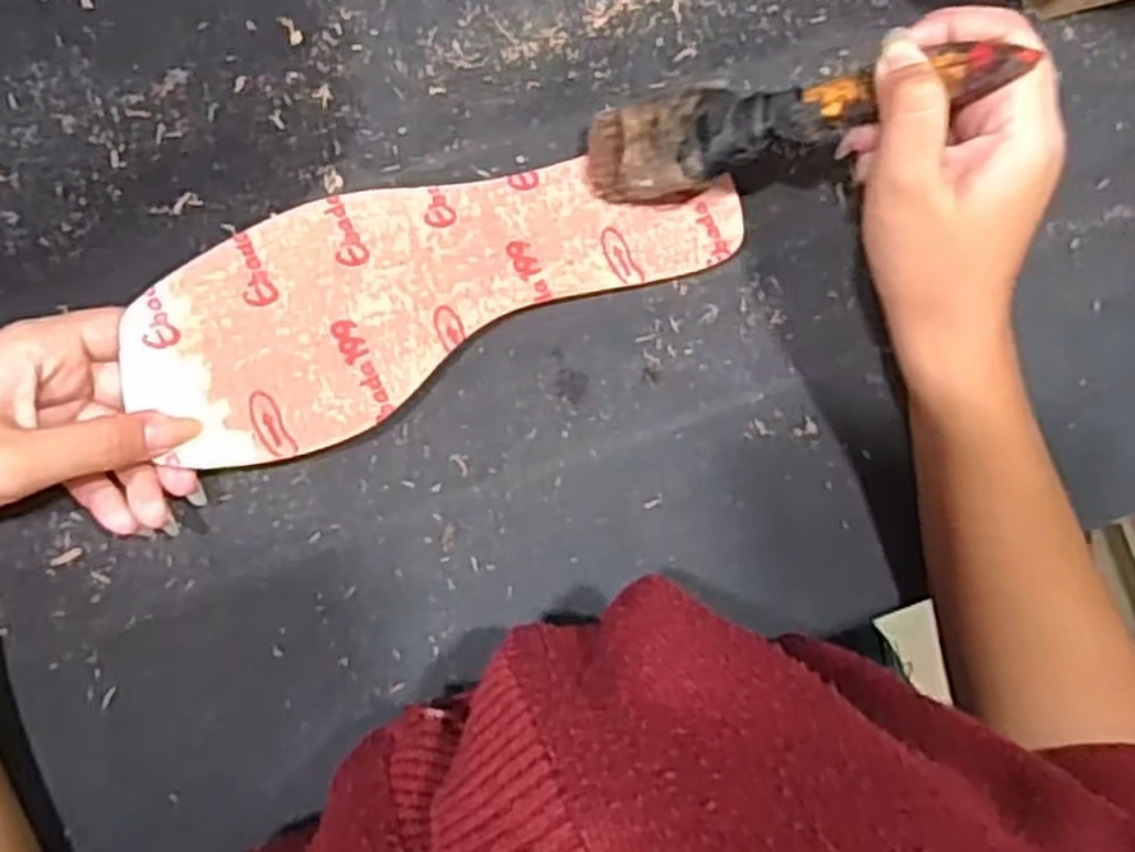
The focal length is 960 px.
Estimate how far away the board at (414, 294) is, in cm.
36.5
